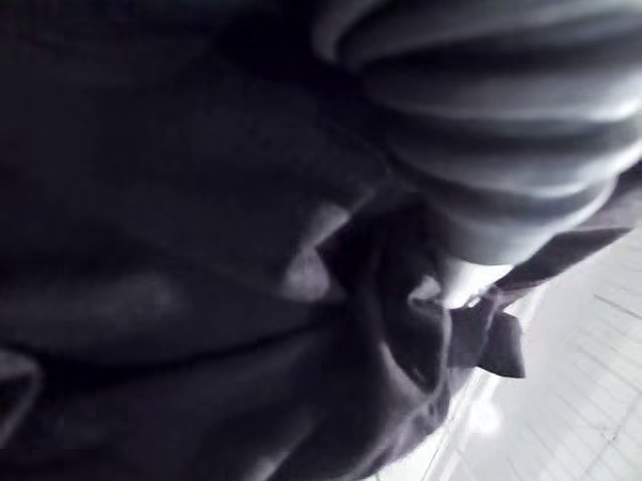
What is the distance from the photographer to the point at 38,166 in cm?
5.6

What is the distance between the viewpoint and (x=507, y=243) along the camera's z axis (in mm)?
65

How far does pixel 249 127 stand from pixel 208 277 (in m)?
0.033

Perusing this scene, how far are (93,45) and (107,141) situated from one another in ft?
0.056

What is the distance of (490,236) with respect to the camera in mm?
64

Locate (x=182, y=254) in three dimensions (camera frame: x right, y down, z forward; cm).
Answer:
(-3.1, 0.1, 6.4)

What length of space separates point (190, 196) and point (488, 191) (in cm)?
5.9

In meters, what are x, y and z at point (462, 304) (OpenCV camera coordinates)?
(0.042, 0.017, 0.095)

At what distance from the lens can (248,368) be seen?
7.2cm

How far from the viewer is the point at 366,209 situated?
0.074 m

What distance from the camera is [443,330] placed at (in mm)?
85

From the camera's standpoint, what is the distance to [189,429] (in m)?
0.065

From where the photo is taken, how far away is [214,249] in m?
0.064

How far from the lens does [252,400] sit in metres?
0.071

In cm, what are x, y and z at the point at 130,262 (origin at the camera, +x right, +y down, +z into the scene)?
(-4.0, 0.2, 6.1)

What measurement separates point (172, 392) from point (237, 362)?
14 millimetres

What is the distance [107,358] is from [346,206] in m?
0.059
